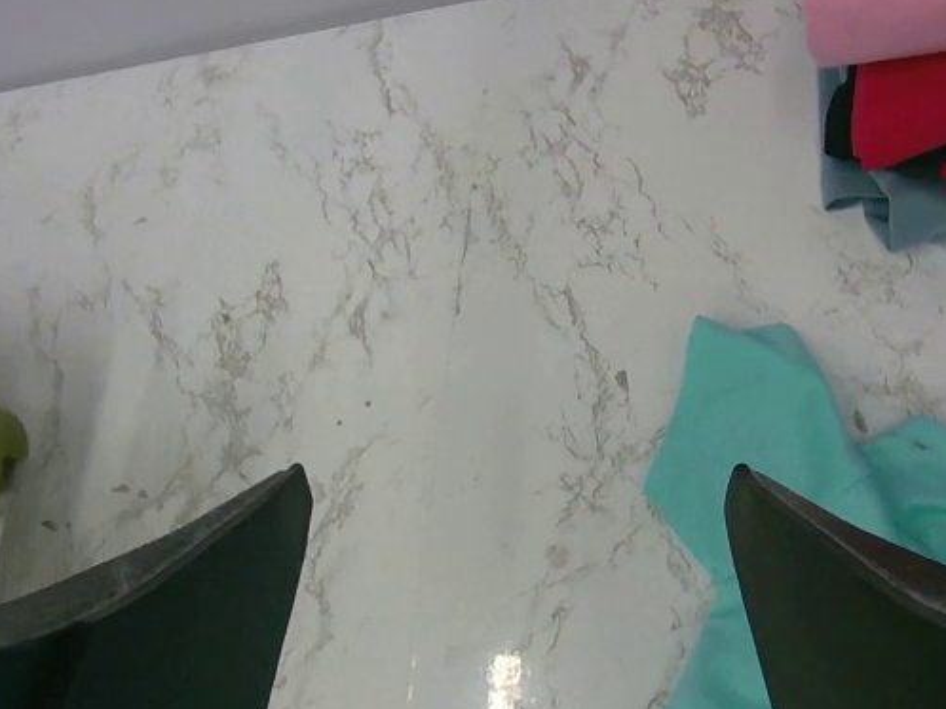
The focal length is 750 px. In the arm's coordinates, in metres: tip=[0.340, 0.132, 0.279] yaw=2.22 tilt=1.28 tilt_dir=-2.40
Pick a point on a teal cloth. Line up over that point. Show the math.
Teal cloth: pixel (927, 487)
Spot straight below the gripper: (680, 617)
Gap right in the image: about 0.125 m
Gap up in the image: about 0.053 m
Image right, in the arm's axes = (cos(yaw), sin(yaw)) = (cos(2.22), sin(2.22)) = (-0.605, 0.797)
Image up, in the arm's axes = (-sin(yaw), cos(yaw)) = (-0.797, -0.605)
Move = gap right * image right + gap up * image up = 0.125 * (-0.605, 0.797) + 0.053 * (-0.797, -0.605) = (-0.118, 0.068) m
New position = tip + move = (0.340, 0.132) + (-0.118, 0.068) = (0.222, 0.200) m
Length of the move = sqrt((-0.118)^2 + 0.068^2) = 0.136 m
Lined up already (within 0.02 m)? 0.136 >= 0.02, so no
